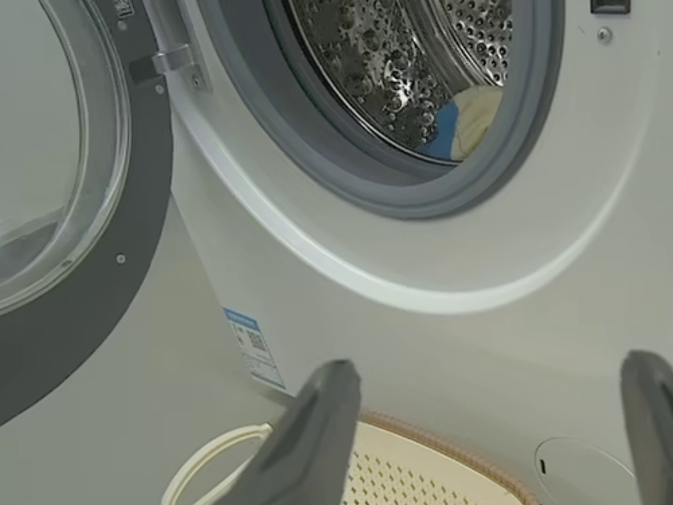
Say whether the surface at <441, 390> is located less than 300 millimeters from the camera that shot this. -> no
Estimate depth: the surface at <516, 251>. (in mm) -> about 463 millimeters
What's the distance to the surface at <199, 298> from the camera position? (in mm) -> about 1129 millimeters
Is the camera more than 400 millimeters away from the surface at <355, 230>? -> yes
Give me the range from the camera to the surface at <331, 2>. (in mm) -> about 647 millimeters
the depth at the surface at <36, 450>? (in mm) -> about 886 millimeters
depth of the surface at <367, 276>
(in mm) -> about 602 millimeters
